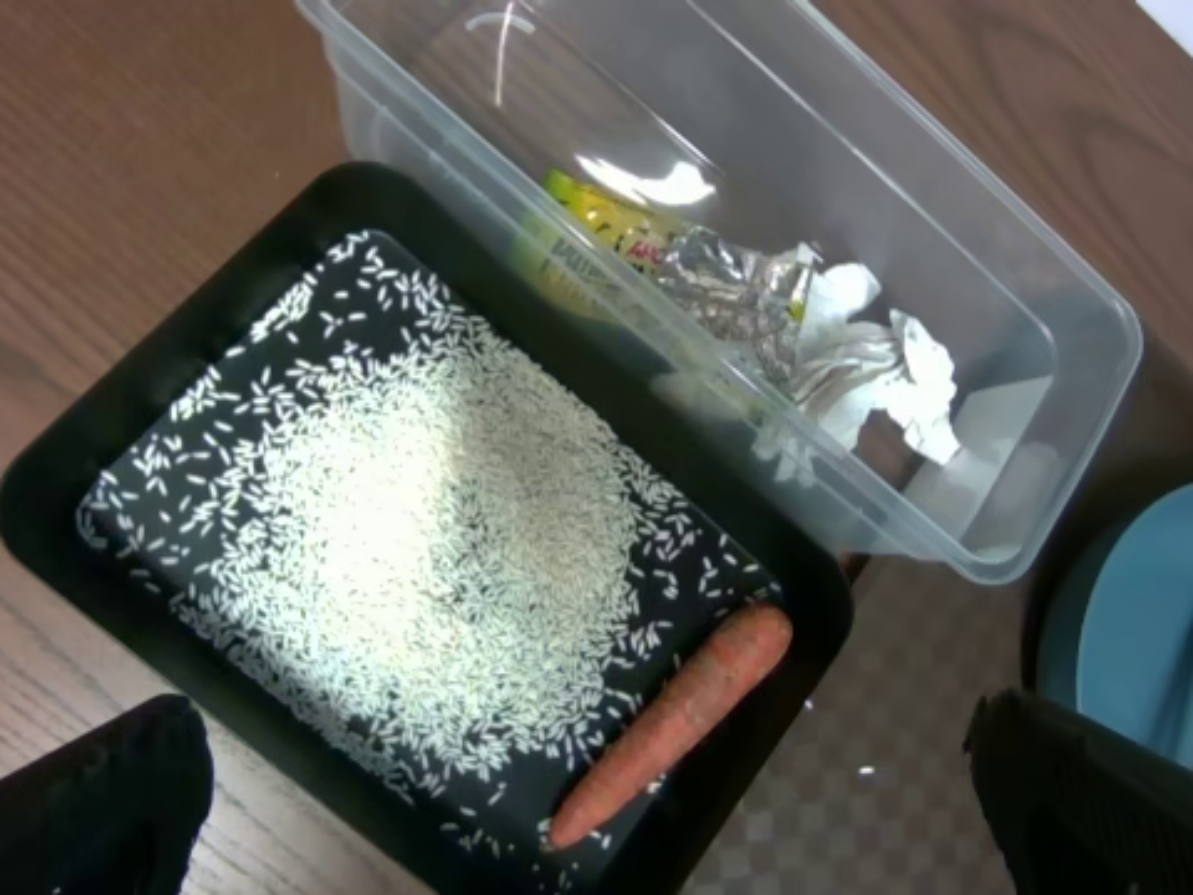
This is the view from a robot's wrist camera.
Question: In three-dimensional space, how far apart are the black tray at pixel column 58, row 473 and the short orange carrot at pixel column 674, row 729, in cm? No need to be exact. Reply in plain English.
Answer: Straight-line distance, the black tray to the short orange carrot: 24 cm.

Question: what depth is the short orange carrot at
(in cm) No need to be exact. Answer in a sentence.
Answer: The camera is separated from the short orange carrot by 31 cm.

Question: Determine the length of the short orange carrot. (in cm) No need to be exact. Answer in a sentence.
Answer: The true length of the short orange carrot, not its pixel size, is 13 cm.

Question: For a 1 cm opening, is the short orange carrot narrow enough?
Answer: no

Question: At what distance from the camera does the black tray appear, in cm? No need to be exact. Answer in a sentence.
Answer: The black tray lies at roughly 28 cm from the camera.

